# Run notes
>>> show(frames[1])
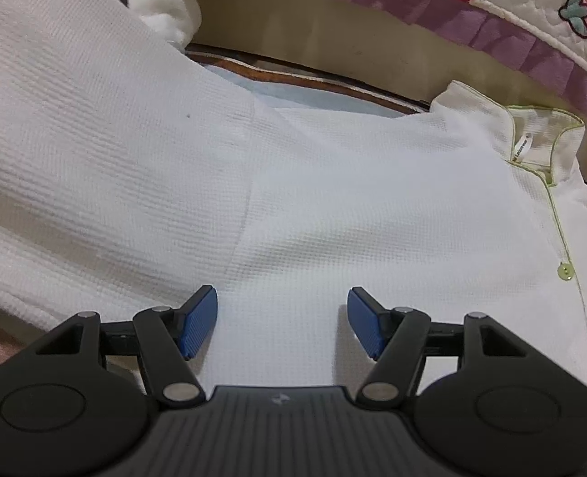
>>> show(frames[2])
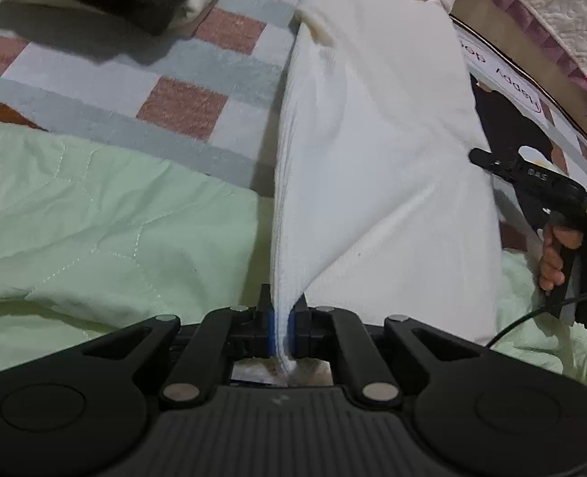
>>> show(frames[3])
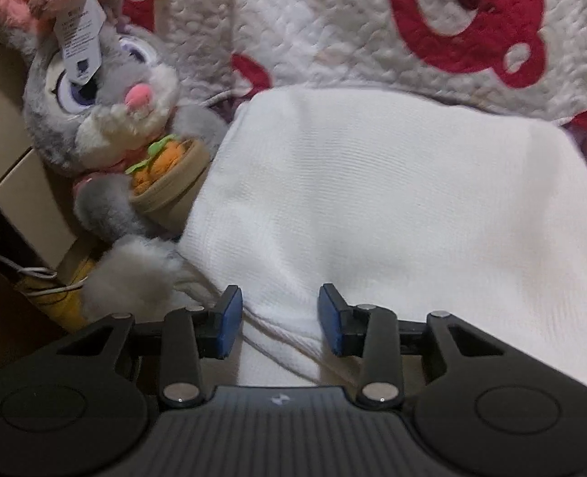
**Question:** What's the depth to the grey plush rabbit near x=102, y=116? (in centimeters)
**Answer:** 27.2

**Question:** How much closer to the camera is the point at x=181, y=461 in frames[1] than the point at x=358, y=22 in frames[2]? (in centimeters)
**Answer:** 30.5

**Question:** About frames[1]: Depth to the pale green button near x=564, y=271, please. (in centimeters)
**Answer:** 22.2

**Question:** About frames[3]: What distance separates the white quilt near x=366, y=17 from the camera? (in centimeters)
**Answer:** 34.2

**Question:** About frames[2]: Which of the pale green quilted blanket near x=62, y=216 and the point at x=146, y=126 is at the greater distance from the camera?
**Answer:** point at x=146, y=126

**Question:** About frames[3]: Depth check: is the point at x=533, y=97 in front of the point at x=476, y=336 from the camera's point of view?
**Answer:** no

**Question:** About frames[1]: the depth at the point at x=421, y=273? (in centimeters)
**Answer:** 19.3

